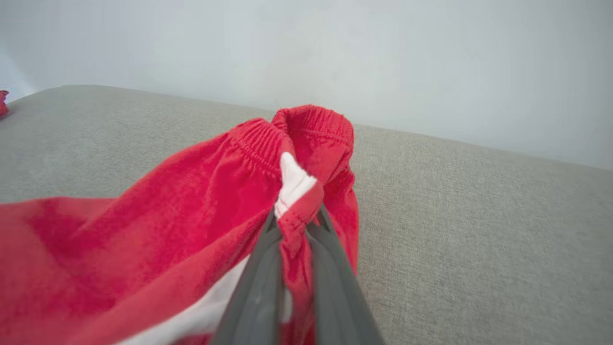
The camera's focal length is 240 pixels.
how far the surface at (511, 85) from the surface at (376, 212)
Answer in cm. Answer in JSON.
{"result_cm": 35.2}
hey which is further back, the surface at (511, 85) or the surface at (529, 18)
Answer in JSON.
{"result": "surface at (511, 85)"}
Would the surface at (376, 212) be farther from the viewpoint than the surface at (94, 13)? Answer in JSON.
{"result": false}
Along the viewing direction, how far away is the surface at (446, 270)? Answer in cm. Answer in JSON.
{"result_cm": 13.2}
